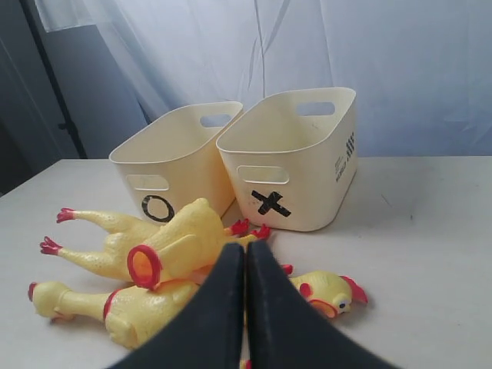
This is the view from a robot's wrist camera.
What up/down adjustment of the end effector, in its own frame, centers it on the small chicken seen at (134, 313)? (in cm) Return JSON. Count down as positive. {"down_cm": 22.4}
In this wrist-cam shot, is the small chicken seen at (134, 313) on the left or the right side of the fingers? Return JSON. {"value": "left"}
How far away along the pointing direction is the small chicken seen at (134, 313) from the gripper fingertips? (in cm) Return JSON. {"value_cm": 23.7}
